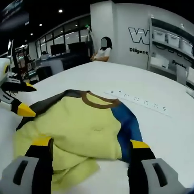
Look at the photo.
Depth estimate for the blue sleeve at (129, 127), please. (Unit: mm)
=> I'd estimate 181 mm.
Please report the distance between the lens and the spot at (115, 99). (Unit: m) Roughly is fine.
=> Estimated at 0.29 m.
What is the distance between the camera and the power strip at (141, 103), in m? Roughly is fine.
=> Estimated at 0.29 m.
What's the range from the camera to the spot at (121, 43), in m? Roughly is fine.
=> Estimated at 2.03 m.
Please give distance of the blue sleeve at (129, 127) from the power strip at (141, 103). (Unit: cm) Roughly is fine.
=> Best guess: 15 cm.
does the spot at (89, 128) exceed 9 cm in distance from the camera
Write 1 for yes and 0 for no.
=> 1
